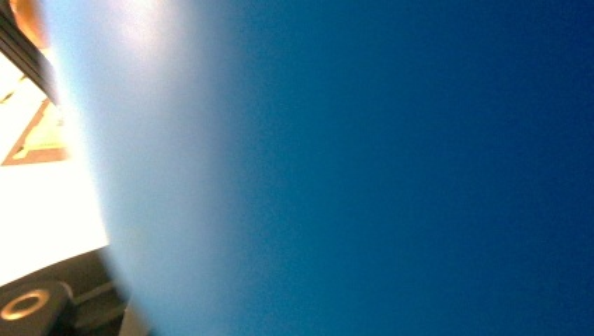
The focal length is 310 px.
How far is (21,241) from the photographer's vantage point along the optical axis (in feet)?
3.586

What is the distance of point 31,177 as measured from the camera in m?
1.293

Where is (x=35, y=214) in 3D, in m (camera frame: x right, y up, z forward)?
(-1.004, -0.182, 1.163)

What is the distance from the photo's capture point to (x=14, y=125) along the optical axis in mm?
1500

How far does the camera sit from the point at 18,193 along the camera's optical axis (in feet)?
4.079

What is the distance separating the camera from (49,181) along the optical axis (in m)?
1.265

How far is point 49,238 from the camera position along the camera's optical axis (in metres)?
1.083

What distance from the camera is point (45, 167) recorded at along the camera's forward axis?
4.325 feet

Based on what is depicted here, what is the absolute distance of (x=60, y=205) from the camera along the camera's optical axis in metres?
1.176

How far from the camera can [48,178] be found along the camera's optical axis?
1.273m
